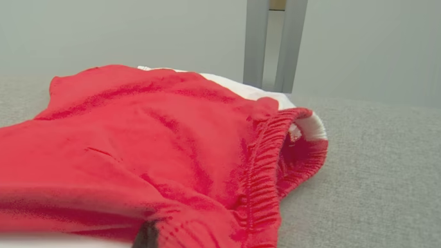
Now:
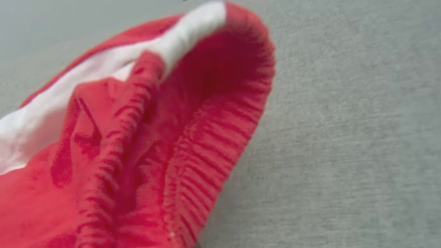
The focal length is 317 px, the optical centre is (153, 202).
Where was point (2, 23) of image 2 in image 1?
[82, 33]
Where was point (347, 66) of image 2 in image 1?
[341, 213]
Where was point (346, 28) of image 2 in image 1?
[353, 181]
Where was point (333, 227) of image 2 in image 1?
out of view
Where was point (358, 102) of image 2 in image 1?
[337, 246]
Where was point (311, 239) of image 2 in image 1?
out of view
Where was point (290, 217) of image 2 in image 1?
out of view
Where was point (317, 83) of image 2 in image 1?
[314, 218]
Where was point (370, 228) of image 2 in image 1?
out of view
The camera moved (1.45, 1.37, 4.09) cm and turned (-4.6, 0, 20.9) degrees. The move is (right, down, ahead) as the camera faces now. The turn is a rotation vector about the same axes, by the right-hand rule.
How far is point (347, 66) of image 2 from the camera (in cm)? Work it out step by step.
Match in image 1: (341, 213)
Lens distortion: small
Corrected for the turn = (341, 213) rotated by (4.6, 0, -20.9) degrees = (330, 120)
Parallax in y = 120 - 66 = 54 px
Pixels from centre = 120 - 202 = -82 px
Depth = (focal length * move down - pixels from centre * move ahead) / parallax = (317 * 1.37 - (-82) * 4.09) / 54 = (434.29 - (-335.38)) / 54 = 769.67 / 54 = 14.3 cm
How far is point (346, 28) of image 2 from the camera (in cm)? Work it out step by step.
Match in image 1: (353, 181)
Lens distortion: small
Corrected for the turn = (353, 181) rotated by (4.6, 0, -20.9) degrees = (331, 84)
Parallax in y = 84 - 28 = 56 px
Pixels from centre = 84 - 202 = -118 px
Depth = (focal length * move down - pixels from centre * move ahead) / parallax = (317 * 1.37 - (-118) * 4.09) / 56 = (434.29 - (-482.62)) / 56 = 916.91 / 56 = 16.4 cm
